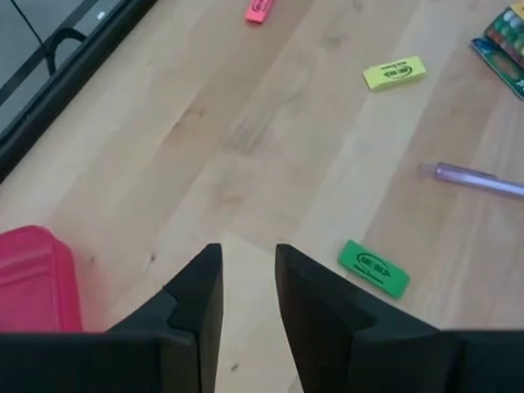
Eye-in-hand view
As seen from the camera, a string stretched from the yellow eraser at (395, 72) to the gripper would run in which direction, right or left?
Left.
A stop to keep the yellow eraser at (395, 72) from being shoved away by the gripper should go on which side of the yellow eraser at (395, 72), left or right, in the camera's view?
Right.
